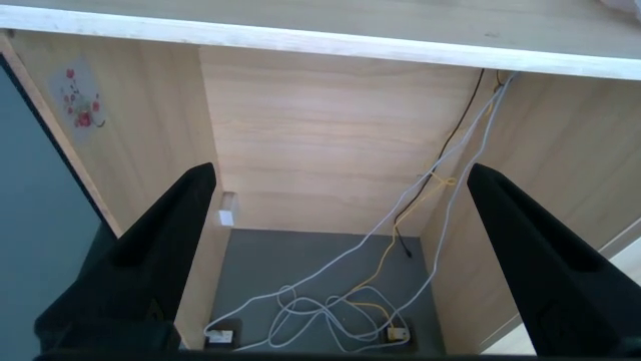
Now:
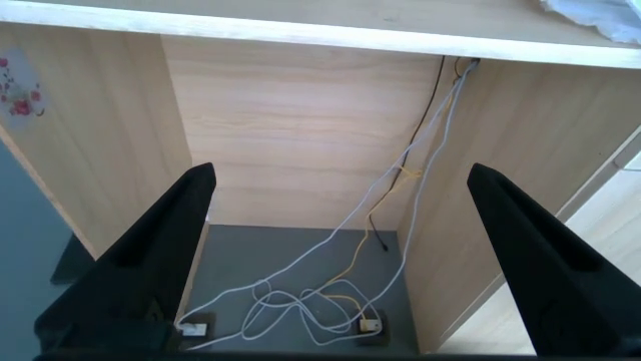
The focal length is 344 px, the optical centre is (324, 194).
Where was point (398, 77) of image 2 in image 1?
[435, 84]
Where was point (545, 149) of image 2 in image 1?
[607, 163]
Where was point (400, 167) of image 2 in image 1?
[431, 174]
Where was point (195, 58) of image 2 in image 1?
[231, 63]
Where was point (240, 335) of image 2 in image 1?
[267, 342]
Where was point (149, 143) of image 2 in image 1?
[186, 150]
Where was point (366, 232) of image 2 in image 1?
[393, 238]
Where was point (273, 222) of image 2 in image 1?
[297, 227]
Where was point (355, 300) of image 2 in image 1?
[382, 308]
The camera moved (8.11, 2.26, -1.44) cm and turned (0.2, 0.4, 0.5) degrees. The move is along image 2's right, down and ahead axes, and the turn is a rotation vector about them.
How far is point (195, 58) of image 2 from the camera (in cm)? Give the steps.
Match in image 1: (231, 63)
Lens distortion: small
Without the rotation = (231, 63) rotated by (-0.2, -0.4, -0.5) degrees = (227, 65)
Shift in x = 227 − 195 = 32 px
Pixels from centre = 227 − 324 = -97 px
Depth = (focal length × move right − pixels from centre × move ahead) / shift = (344 × 8.11 − (-97) × (-1.44)) / 32 = (2789.84 − 139.68) / 32 = 2650.16 / 32 = 82.8 cm
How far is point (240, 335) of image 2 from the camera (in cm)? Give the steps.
Match in image 1: (267, 342)
Lens distortion: small
Without the rotation = (267, 342) rotated by (-0.2, -0.4, -0.5) degrees = (266, 344)
Shift in x = 266 − 240 = 26 px
Pixels from centre = 266 − 324 = -58 px
Depth = (focal length × move right − pixels from centre × move ahead) / shift = (344 × 8.11 − (-58) × (-1.44)) / 26 = (2789.84 − 83.52) / 26 = 2706.32 / 26 = 104.1 cm
